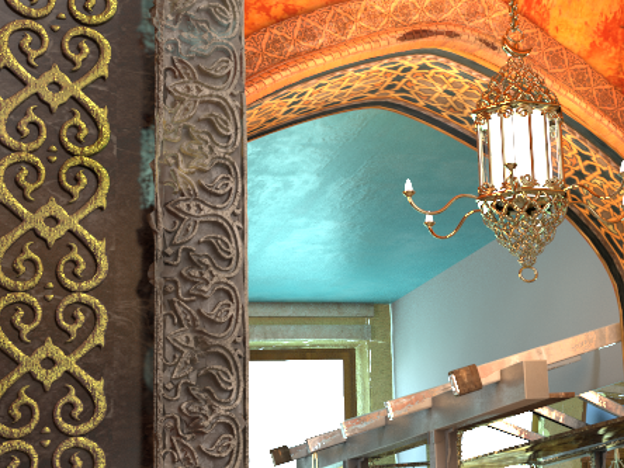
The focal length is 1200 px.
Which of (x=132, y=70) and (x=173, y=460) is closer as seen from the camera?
(x=173, y=460)

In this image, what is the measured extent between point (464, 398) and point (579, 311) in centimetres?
200

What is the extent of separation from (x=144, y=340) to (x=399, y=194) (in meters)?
7.51

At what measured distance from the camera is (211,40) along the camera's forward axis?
3.38 meters

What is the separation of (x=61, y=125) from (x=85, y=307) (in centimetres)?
46

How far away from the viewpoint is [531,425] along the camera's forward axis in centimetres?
1108

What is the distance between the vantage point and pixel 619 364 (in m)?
9.66

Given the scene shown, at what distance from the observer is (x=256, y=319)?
48.5 feet

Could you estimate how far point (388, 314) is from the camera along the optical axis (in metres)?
15.2

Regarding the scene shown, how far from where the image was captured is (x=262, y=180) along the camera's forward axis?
10.2 metres

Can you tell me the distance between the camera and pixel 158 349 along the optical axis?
3.16m

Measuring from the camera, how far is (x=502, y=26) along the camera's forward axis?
7360 mm

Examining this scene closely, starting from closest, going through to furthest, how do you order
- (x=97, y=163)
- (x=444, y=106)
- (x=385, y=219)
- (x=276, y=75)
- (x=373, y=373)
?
(x=97, y=163) < (x=276, y=75) < (x=444, y=106) < (x=385, y=219) < (x=373, y=373)

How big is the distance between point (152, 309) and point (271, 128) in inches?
191

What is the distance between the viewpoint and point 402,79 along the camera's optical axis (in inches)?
312

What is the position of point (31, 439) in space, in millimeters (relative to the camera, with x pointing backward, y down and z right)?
(-3138, 476, -597)

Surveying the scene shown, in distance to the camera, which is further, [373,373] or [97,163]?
[373,373]

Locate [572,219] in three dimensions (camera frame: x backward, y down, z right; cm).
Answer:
(-856, -11, 179)

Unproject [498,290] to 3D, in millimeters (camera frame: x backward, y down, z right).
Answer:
(-12121, 559, 1796)

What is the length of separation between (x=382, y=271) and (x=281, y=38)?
21.9ft

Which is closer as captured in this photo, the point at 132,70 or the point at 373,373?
the point at 132,70

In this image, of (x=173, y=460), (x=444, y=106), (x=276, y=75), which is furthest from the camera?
(x=444, y=106)

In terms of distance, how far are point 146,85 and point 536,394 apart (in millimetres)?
5031
